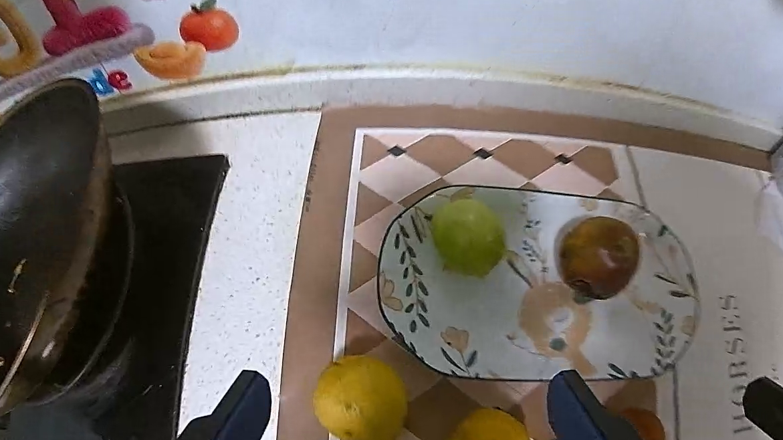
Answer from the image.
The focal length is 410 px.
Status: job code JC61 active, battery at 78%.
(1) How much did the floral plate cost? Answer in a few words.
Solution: Can't tell from the photo.
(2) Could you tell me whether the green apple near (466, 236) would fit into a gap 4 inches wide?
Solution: Yes
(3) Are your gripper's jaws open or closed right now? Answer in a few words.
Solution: They are open.
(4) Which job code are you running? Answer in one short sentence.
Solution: The active job code is JC61.
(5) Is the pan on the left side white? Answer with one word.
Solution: Black
